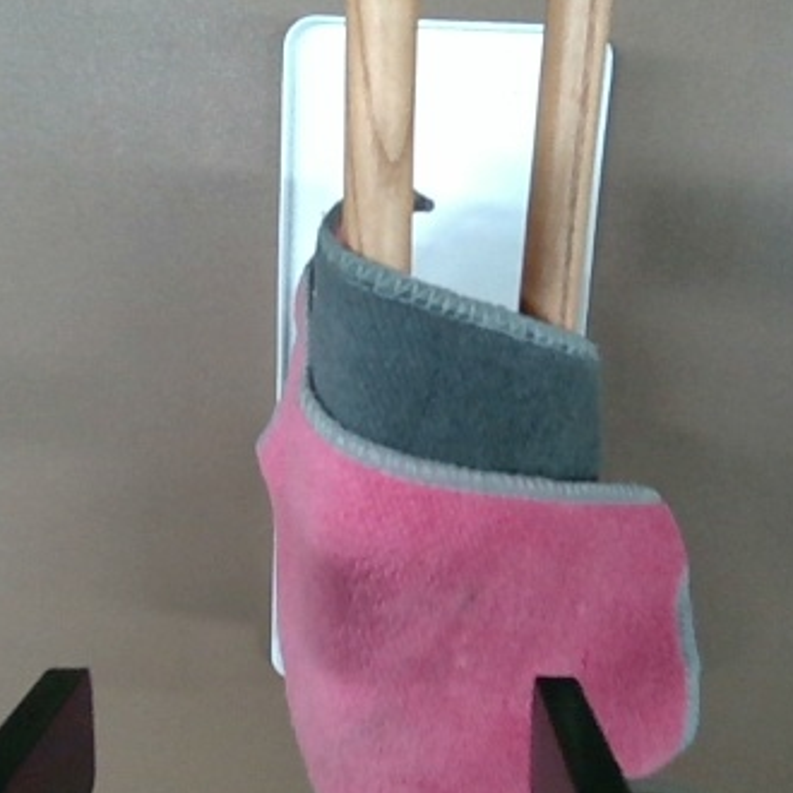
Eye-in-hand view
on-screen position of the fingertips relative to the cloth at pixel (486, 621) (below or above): below
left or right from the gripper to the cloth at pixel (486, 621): right
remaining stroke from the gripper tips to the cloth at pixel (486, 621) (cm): 6.2
